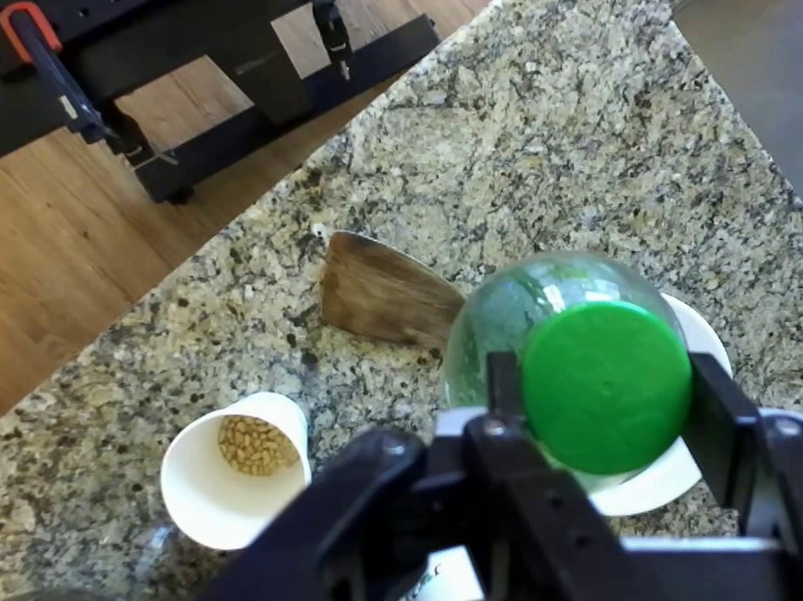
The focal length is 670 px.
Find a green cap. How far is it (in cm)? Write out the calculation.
Pixel: (606, 376)
Endpoints: (606, 302), (606, 473)
Apparent span = 473 - 302 = 171 px
Actual span: about 4.0 cm
Distance from the camera = focal length * actual span / apparent span = 670 * 4.0 / 171 = 15.7 cm
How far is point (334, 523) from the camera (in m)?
0.097
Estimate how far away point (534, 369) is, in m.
0.155
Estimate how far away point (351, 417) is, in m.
0.528
